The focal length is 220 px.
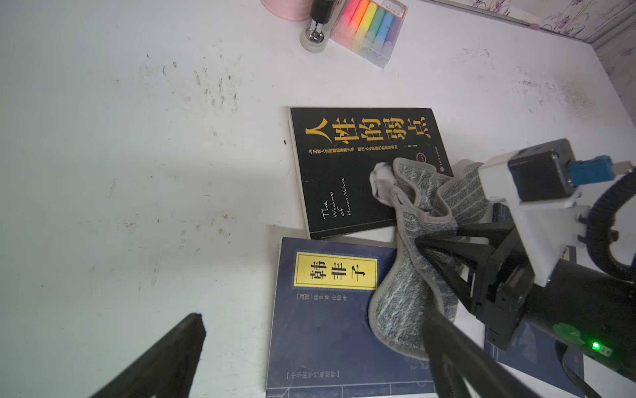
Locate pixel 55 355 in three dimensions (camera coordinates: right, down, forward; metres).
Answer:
(-0.210, 0.121, 0.179)

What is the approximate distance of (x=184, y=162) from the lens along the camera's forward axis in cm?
24.7

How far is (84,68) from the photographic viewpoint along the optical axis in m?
0.253

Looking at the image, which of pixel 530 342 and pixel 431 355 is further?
pixel 530 342

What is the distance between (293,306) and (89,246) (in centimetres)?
19.7

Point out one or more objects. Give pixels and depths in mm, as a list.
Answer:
- grey cloth (399, 310): 236 mm
- stapler (318, 21): 294 mm

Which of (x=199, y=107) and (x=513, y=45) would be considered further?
(x=513, y=45)

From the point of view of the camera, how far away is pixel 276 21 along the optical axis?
1.091 ft

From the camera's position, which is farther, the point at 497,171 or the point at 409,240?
the point at 409,240

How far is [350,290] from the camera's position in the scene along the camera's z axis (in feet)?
0.757

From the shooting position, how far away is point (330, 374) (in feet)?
0.677

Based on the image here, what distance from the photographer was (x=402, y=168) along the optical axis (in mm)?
280

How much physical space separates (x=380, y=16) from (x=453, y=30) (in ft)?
0.553

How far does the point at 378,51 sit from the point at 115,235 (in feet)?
1.290

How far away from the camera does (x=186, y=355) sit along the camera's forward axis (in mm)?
83

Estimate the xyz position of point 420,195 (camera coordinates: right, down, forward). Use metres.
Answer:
(0.131, -0.001, 0.275)

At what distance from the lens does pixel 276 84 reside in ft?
0.991

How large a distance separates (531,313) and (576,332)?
2.5 cm
